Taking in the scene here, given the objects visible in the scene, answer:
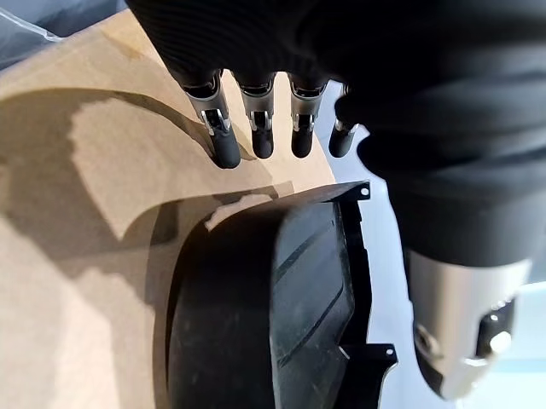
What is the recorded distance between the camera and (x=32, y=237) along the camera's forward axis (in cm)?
8.9

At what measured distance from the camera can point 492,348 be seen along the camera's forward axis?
72 millimetres

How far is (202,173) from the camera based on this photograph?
6.36 inches

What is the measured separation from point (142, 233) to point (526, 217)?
0.132 metres

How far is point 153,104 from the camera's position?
5.45 inches

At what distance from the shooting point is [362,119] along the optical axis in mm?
59

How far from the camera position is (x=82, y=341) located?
0.098 metres

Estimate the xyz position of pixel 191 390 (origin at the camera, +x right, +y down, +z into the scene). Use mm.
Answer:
(-35, 67, 105)

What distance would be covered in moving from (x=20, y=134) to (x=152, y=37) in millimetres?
58

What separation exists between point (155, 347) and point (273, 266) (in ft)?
0.221

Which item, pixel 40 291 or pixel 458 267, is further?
pixel 40 291

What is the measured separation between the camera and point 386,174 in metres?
0.061

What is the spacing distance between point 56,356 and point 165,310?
0.042 m

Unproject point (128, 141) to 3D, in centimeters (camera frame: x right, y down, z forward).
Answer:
(-7.0, -3.6, 12.3)

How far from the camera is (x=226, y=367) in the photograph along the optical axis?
0.100 meters

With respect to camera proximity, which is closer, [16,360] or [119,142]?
[16,360]

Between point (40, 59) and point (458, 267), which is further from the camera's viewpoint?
point (40, 59)

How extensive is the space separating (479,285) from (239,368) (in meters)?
0.081

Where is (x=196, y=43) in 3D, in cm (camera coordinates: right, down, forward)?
(-2.2, -4.8, 7.2)

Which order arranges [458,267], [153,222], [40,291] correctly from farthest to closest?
[153,222] → [40,291] → [458,267]

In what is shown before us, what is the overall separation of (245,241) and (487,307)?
0.086 m

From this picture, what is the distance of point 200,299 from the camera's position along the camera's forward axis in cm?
11.4

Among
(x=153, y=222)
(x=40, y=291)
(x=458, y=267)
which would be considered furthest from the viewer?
(x=153, y=222)
